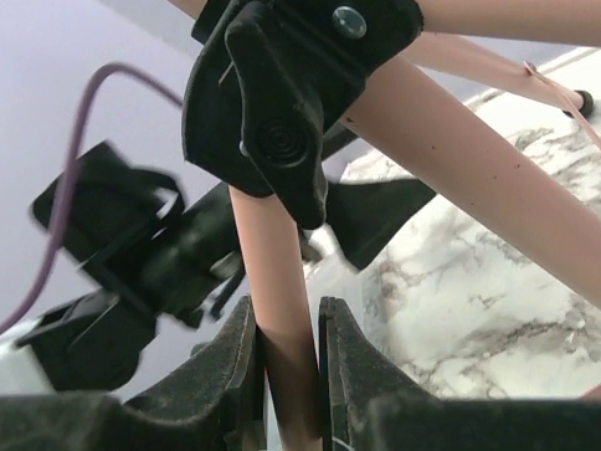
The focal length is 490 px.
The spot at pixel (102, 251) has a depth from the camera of 32.6 centimeters.
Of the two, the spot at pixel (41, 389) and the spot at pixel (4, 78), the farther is the spot at pixel (4, 78).
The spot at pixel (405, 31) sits 8.7 centimeters from the camera.
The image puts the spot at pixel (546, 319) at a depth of 27.9 centimeters.
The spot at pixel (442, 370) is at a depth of 33.5 centimeters.
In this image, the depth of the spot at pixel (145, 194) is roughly 33.2 centimeters.
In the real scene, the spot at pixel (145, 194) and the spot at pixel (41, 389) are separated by 14.4 centimeters, point to point.
